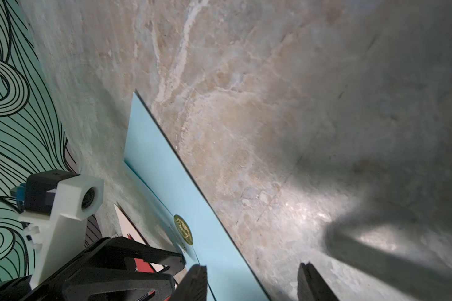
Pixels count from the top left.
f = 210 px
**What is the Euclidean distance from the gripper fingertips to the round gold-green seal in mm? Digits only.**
124

